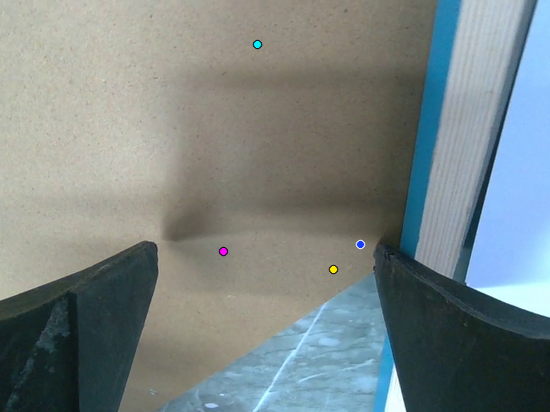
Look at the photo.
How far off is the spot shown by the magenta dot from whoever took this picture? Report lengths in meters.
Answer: About 0.166 meters from the camera.
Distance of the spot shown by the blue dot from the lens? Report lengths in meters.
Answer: Close to 0.155 meters.
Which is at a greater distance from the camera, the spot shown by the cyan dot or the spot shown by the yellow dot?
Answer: That would be the spot shown by the yellow dot.
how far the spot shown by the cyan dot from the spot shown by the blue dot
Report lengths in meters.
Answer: About 0.087 meters.
